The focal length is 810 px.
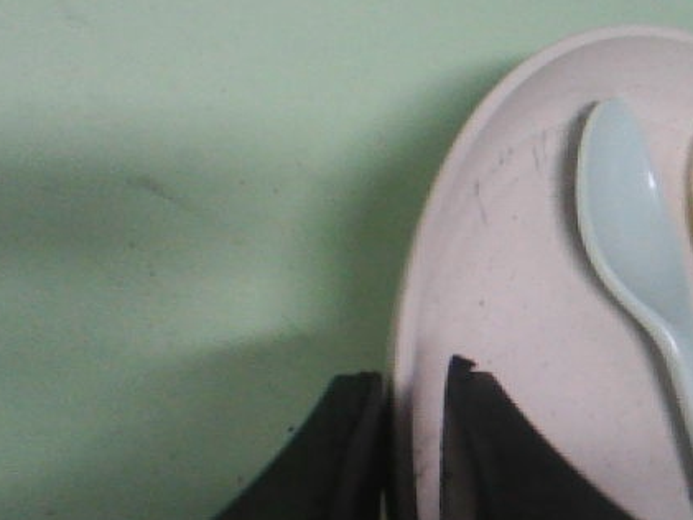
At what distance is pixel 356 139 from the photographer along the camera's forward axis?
0.185 meters

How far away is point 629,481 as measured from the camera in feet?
0.586

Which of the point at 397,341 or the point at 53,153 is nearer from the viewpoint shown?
the point at 397,341

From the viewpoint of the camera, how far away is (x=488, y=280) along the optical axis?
177 millimetres

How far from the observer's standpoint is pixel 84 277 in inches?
6.11

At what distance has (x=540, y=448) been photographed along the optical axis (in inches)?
3.73

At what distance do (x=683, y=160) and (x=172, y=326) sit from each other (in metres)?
0.142

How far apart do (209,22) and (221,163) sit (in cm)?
3.4

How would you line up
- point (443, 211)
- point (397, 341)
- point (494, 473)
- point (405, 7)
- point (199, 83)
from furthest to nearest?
1. point (405, 7)
2. point (199, 83)
3. point (443, 211)
4. point (397, 341)
5. point (494, 473)

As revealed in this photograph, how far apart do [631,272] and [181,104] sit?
0.109m

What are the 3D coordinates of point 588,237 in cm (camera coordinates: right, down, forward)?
(5.7, -0.5, 18.6)

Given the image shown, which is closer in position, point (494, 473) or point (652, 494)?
point (494, 473)

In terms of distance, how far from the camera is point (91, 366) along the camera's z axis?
151 mm

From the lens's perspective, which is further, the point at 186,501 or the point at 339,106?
the point at 339,106

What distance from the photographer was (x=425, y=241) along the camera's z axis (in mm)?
144

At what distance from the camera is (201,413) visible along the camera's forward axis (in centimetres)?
15.6

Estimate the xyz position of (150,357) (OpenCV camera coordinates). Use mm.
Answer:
(-36, 18, 155)

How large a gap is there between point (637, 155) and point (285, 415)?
0.350 feet

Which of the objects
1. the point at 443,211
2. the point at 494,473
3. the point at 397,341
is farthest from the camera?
the point at 443,211

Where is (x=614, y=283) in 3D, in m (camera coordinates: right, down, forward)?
(0.063, 0.006, 0.186)

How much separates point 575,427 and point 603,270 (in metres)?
0.037

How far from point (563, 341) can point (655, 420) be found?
0.030 metres

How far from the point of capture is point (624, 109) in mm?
197
